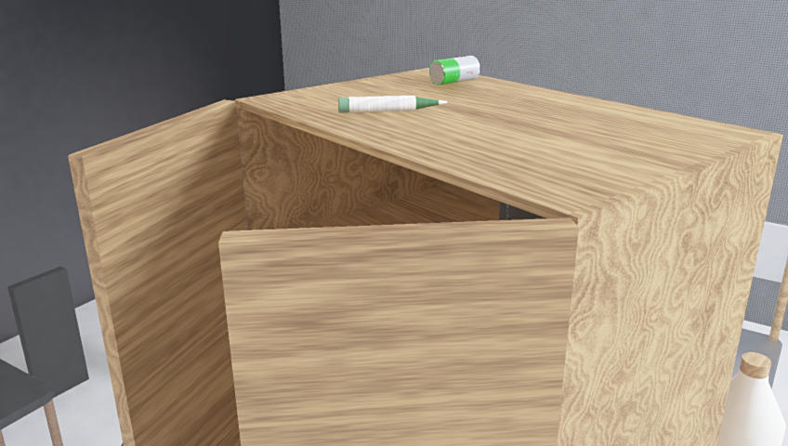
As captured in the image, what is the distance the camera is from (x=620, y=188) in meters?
0.448

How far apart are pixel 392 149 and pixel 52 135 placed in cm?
305.0

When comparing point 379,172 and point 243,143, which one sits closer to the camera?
point 243,143

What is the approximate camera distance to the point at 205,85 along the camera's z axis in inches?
151.20

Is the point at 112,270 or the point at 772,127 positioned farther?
the point at 772,127

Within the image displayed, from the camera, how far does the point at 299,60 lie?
4.247 meters

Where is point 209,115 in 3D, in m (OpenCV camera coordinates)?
(-0.171, -0.099, 0.651)

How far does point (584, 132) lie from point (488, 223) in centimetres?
21.7

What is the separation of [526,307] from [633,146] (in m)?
0.197

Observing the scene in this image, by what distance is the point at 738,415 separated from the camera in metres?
0.798

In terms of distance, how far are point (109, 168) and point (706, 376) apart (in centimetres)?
52.5

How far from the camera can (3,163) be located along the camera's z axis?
9.802ft

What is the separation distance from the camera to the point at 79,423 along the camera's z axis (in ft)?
8.629

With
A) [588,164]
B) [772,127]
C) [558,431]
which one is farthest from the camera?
[772,127]

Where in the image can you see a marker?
(385, 103)

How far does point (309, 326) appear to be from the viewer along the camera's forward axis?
40.0 cm

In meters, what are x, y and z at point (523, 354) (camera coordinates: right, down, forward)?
(0.078, 0.079, 0.420)

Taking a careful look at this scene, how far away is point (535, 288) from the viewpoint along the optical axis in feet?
1.325
